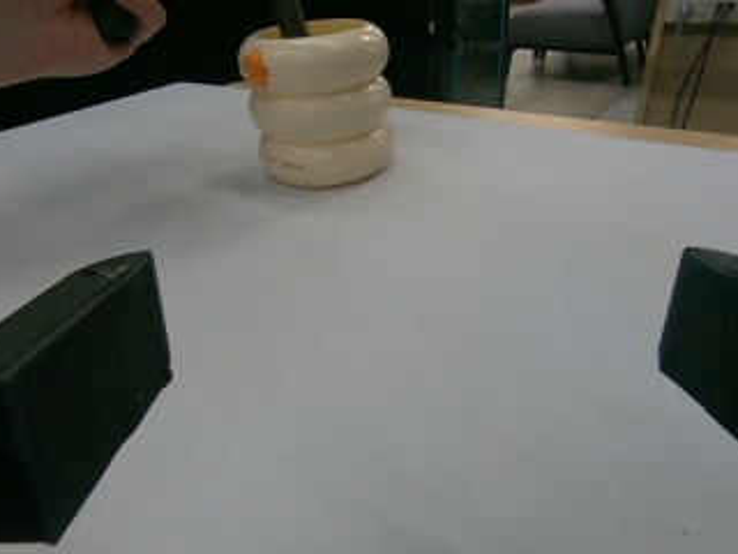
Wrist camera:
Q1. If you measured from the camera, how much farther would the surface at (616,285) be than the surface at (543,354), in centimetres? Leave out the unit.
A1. 3.4

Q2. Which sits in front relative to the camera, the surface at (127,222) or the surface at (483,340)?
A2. surface at (483,340)

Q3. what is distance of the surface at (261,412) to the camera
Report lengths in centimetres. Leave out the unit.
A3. 19.3

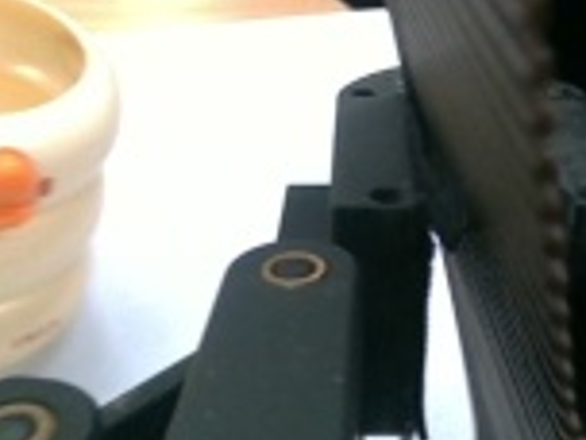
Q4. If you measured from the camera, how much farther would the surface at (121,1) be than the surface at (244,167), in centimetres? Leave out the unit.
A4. 13.4

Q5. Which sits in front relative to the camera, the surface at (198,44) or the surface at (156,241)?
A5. surface at (156,241)

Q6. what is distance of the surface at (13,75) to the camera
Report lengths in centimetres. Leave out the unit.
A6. 28.5

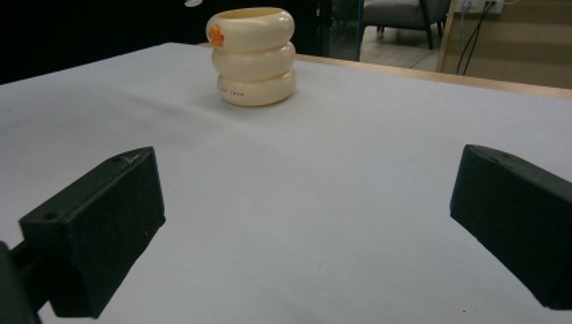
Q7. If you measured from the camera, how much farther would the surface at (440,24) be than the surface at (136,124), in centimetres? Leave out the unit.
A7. 287.0

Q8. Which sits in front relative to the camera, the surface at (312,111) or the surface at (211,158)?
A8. surface at (211,158)

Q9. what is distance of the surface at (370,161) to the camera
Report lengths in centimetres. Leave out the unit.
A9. 25.4

